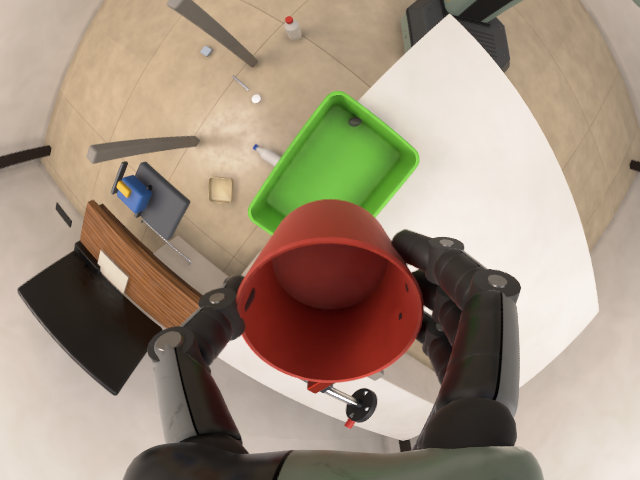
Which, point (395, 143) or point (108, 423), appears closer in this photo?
point (395, 143)

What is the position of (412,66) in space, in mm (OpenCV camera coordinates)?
(182, -342, 398)

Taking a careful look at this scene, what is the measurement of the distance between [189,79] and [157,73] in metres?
0.25

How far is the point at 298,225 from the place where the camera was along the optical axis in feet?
0.39

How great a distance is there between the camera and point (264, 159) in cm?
119.8

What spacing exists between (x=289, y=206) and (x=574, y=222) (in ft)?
2.69

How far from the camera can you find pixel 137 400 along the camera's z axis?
949 millimetres

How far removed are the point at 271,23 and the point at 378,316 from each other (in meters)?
1.43

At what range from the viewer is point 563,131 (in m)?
1.01

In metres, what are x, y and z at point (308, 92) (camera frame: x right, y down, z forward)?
(-0.056, -0.720, 1.100)

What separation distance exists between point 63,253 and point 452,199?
2.15 meters

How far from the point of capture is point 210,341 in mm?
91

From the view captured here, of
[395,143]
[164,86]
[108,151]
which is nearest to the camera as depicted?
[395,143]

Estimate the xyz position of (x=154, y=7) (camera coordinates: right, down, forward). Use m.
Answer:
(-1.029, -1.445, 0.856)

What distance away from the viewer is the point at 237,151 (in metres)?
1.23

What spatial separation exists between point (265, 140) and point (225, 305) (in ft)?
4.07

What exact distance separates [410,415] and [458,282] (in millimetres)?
1881

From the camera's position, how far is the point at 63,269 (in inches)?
32.15

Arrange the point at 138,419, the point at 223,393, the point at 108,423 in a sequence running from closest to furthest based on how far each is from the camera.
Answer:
the point at 108,423 < the point at 138,419 < the point at 223,393

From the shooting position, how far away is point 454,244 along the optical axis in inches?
3.81

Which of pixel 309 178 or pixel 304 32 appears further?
pixel 304 32

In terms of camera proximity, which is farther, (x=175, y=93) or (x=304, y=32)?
(x=175, y=93)

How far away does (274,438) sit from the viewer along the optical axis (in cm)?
135.2
